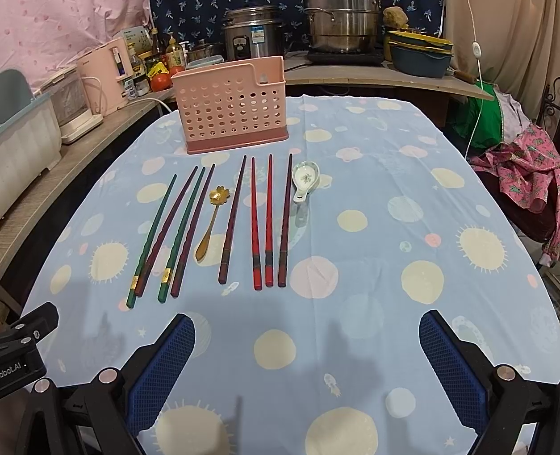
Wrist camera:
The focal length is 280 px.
point (x=97, y=114) camera distance	0.674 metres.
far object point (x=116, y=298) vs point (x=347, y=161)	Point (x=347, y=161).
point (x=112, y=115) depth value	0.707 metres.
point (x=403, y=235) range from camera	0.280 metres.
camera depth of point (x=188, y=31)	1.125 metres.
point (x=84, y=352) camera distance	0.213 metres.
3D dist point (x=112, y=115) to point (x=97, y=114)	0.052 metres.
